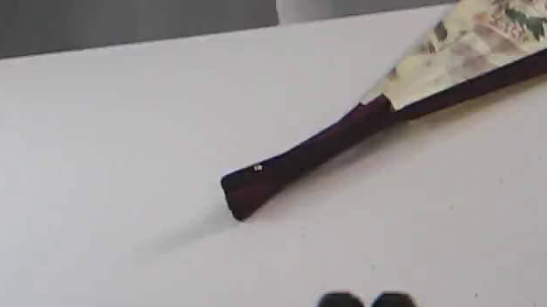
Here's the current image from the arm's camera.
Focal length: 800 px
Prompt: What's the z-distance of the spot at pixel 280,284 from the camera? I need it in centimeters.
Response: 45.2 cm.

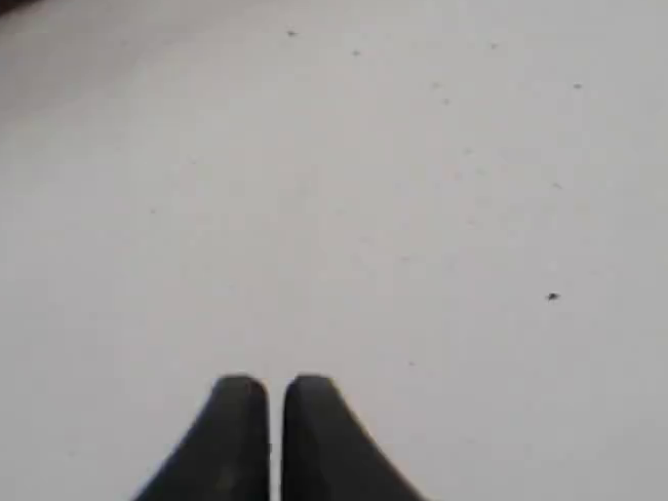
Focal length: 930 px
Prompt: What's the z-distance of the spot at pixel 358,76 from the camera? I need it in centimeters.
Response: 18.4 cm.

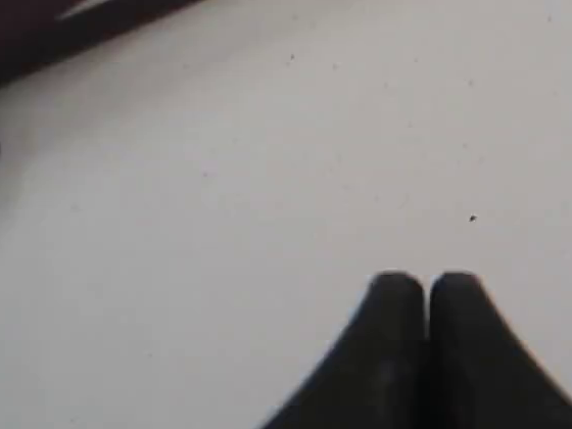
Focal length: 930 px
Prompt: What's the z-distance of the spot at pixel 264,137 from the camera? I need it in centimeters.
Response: 29.5 cm.

